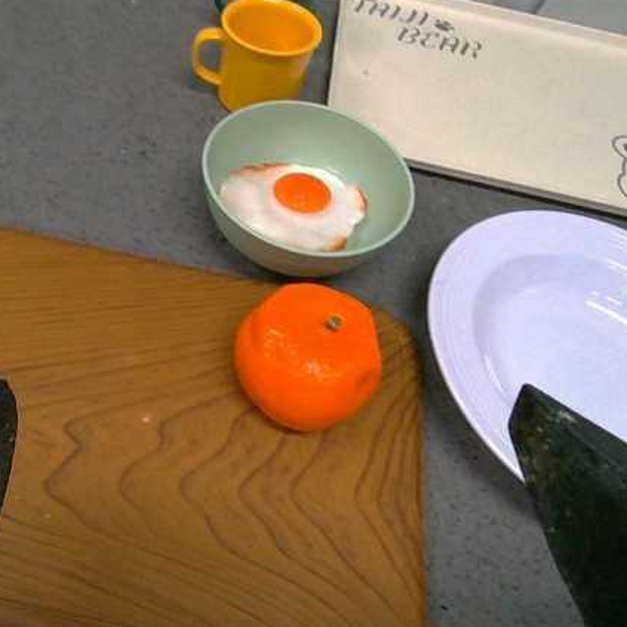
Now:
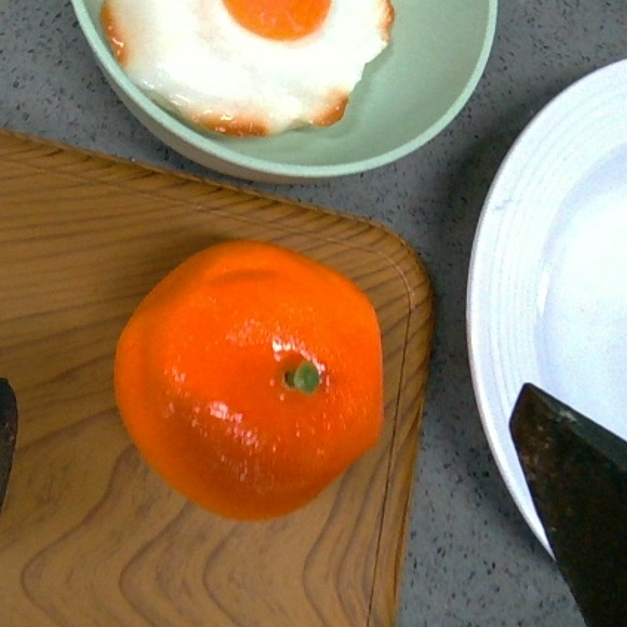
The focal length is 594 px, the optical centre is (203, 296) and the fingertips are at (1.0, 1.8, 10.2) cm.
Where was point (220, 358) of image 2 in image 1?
[292, 320]
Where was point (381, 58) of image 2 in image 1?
[363, 221]
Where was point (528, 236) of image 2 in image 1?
[462, 302]
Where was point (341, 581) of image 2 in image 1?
[381, 503]
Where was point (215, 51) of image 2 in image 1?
[273, 218]
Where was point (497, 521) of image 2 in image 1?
[489, 489]
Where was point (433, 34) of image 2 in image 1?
[385, 204]
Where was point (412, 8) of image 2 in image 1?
[374, 197]
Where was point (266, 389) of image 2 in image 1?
[316, 330]
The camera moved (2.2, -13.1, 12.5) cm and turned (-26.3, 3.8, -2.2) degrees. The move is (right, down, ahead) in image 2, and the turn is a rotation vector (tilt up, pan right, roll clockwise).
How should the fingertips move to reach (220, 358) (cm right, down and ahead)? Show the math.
In image 1: (292, 320)
Lens distortion: small
With the camera's turn undone = (292, 320) rotated by (26.3, -3.8, 2.2) degrees = (262, 36)
Parallax in y = 36 - 358 = -322 px
Pixels from centre = 36 - 296 = -260 px
Depth = (focal length × move down - pixels from centre × move ahead) / parallax = (594 × (-13.1) - (-260) × 12.5) / (-322) = (-7781.4 - (-3250)) / (-322) = -4531.4 / (-322) = 14.1 cm
Right of the camera = (x - centre x) × depth / focal length = (220 - 203) × 14.1 / 594 = 0.4 cm
Down from the camera = (y - centre y) × depth / focal length = (358 - 296) × 14.1 / 594 = 1.5 cm
From the fingertips = (right, down, depth) - fingertips = (0.4, 1.5, 14.1) - (1.0, 1.8, 10.2) = (-0.6, -0.3, 3.9) cm
Between the fingers? no
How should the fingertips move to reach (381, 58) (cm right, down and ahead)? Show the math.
In image 1: (363, 221)
Lens distortion: small
With the camera's turn undone = (363, 221) rotated by (26.3, -3.8, 2.2) degrees = (355, -85)
Parallax in y = -85 - 58 = -143 px
Pixels from centre = -85 - 296 = -381 px
Depth = (focal length × move down - pixels from centre × move ahead) / parallax = (594 × (-13.1) - (-381) × 12.5) / (-143) = (-7781.4 - (-4762.5)) / (-143) = -3018.9 / (-143) = 21.1 cm
Right of the camera = (x - centre x) × depth / focal length = (381 - 203) × 21.1 / 594 = 6.3 cm
Down from the camera = (y - centre y) × depth / focal length = (58 - 296) × 21.1 / 594 = -8.5 cm
From the fingertips = (right, down, depth) - fingertips = (6.3, -8.5, 21.1) - (1.0, 1.8, 10.2) = (5.3, -10.3, 10.9) cm
Between the fingers? no
